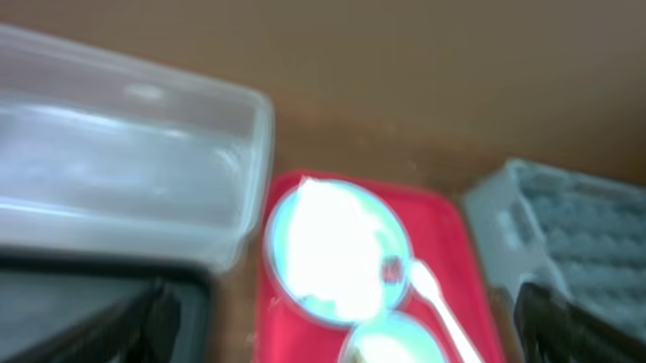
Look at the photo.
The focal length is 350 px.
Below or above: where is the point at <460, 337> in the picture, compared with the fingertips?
Below
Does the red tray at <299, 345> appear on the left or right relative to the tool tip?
Left
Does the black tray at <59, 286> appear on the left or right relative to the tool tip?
Left
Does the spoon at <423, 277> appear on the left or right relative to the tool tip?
Right
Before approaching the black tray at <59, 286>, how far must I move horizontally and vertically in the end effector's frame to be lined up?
Left: 26.0cm, down: 15.7cm
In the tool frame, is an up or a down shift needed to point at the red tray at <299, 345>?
Down
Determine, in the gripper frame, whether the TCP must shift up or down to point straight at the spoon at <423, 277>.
Down
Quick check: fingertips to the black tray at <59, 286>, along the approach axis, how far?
About 16.5cm
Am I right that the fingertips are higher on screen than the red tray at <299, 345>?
Yes
